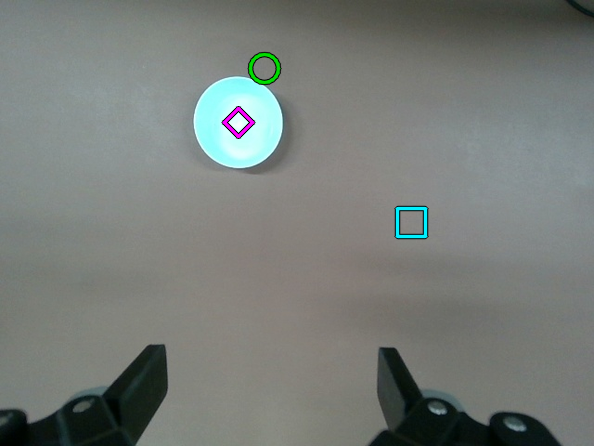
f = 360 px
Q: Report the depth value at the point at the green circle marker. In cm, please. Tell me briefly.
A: I'd estimate 51.6 centimeters.
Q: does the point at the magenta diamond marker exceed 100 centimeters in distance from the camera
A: No.
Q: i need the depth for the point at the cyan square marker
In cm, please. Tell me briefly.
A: Somewhere near 54.9 centimeters.
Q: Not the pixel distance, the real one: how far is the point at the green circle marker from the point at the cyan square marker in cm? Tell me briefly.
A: 31.6 centimeters or so.
